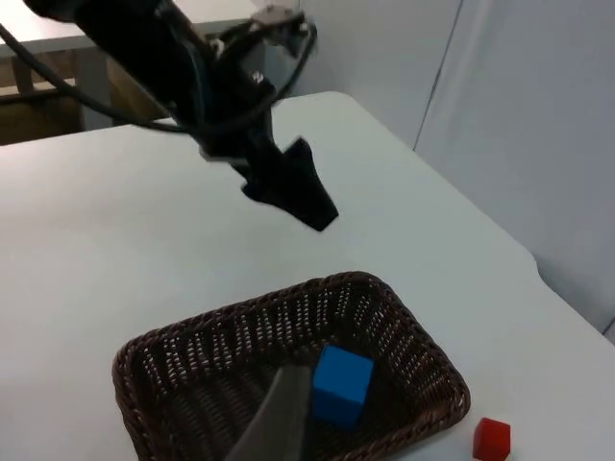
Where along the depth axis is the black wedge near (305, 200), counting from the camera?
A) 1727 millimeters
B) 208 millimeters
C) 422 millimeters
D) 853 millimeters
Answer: C
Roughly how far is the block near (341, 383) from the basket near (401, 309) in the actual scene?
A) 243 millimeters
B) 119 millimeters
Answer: B
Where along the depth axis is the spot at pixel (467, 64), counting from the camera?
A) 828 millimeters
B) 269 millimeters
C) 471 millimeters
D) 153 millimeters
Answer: A
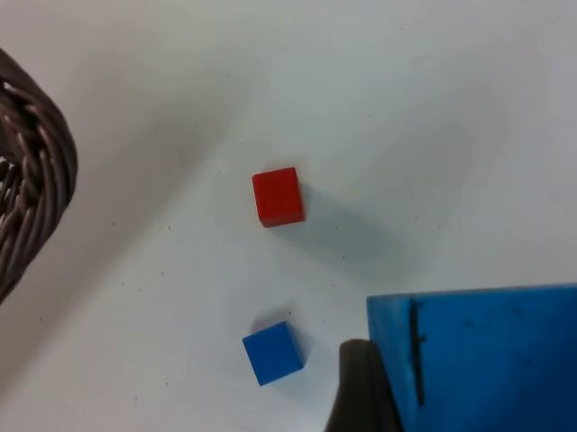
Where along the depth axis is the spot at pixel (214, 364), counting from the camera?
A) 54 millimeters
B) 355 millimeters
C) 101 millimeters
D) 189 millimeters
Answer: B
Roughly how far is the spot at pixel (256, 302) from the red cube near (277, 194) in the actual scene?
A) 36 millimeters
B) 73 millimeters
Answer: B
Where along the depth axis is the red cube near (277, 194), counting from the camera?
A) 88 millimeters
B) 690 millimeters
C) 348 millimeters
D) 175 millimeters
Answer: C
